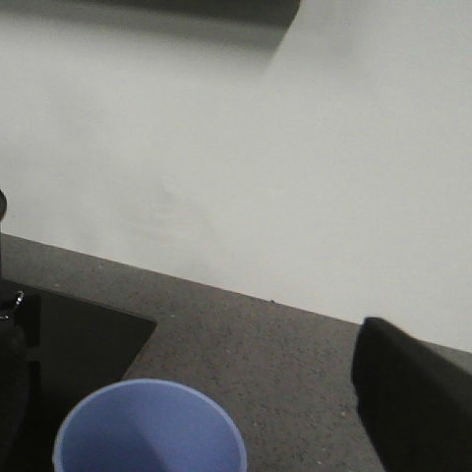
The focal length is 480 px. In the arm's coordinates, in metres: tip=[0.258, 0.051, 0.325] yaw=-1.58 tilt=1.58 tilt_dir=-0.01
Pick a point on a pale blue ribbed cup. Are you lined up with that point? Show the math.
Pale blue ribbed cup: at (144, 425)
Where the gripper would land if it went straight down: below the image
Gap right in the image ≈ -0.015 m
Gap up in the image ≈ 0.108 m
Image right, in the arm's axes = (cos(yaw), sin(yaw)) = (cos(-1.58), sin(-1.58)) = (-0.009, -1.000)
Image up, in the arm's axes = (-sin(yaw), cos(yaw)) = (1.000, -0.009)
Move = gap right · image right + gap up · image up = -0.015 · (-0.009, -1.000) + 0.108 · (1.000, -0.009) = (0.108, 0.014) m
Target = tip + move = (0.258, 0.051) + (0.108, 0.014) = (0.366, 0.065) m
Distance to move = √(0.108² + 0.014²) = 0.109 m
Lined up (within 0.02 m)? 0.109 ≥ 0.02, so no
